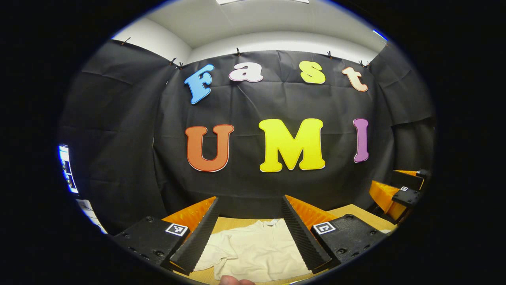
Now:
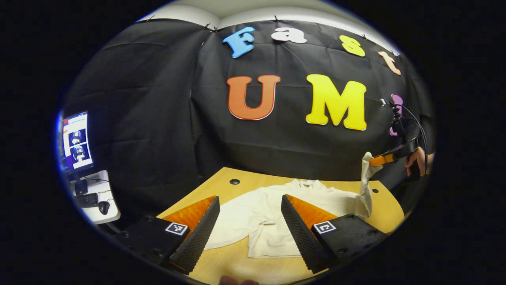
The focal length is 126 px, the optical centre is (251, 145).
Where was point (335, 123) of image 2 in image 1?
[290, 168]
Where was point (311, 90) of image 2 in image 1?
[263, 138]
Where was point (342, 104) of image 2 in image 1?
[297, 147]
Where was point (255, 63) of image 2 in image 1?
[212, 110]
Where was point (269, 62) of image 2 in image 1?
[224, 109]
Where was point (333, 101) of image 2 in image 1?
[286, 146]
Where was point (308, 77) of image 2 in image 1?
[260, 124]
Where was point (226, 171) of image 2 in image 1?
hidden
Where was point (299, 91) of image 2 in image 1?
[252, 140]
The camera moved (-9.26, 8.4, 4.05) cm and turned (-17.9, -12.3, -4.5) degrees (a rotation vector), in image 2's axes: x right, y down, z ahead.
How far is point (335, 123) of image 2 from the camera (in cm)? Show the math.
In image 1: (290, 168)
Lens distortion: too large to triangulate
Depth ≈ 50.5 cm
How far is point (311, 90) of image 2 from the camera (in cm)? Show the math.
In image 1: (263, 138)
Lens distortion: too large to triangulate
Depth ≈ 51.3 cm
